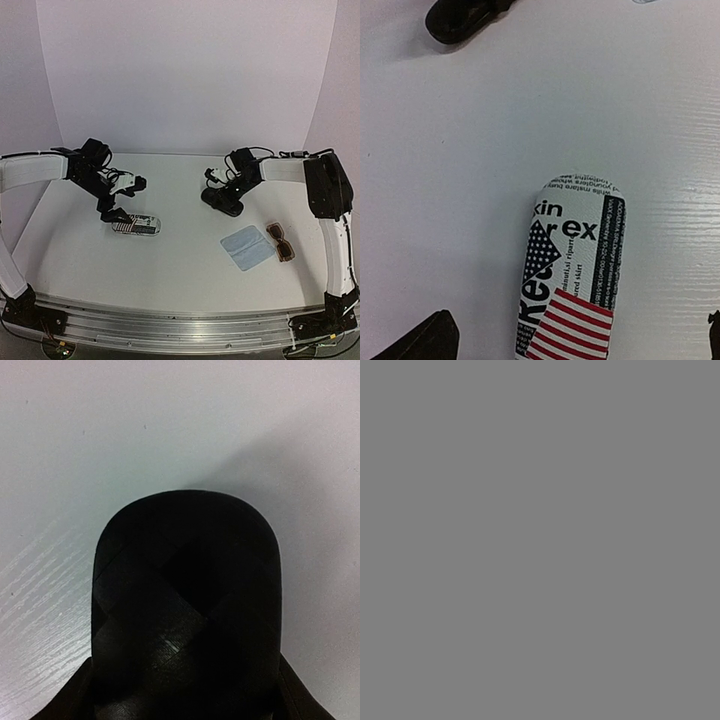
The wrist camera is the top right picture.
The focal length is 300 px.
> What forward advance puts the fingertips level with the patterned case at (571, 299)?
0.062 metres
